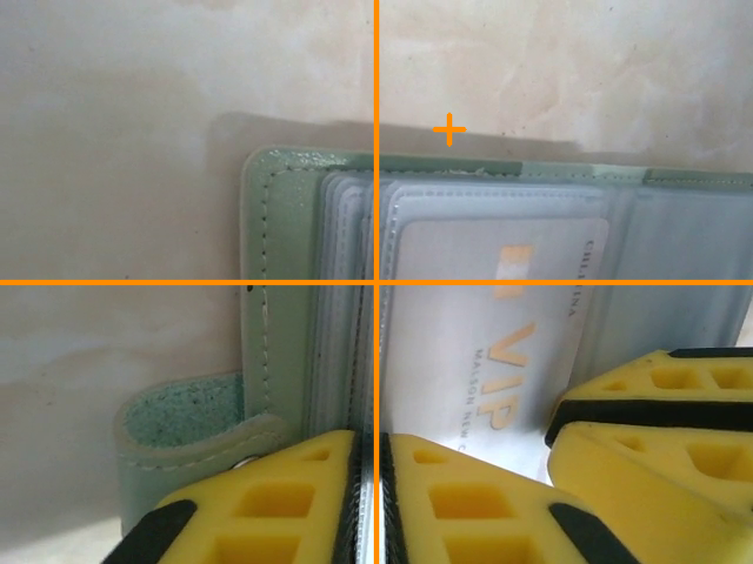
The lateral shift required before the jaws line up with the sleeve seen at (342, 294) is 0.5 cm left.
